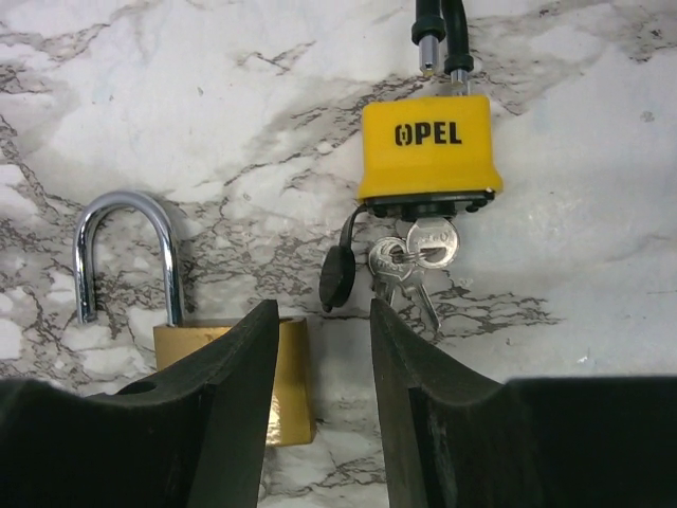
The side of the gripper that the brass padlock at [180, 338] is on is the left.
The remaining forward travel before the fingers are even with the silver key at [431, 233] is 2.4 centimeters.
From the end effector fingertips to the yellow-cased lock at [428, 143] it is 6.8 centimeters.
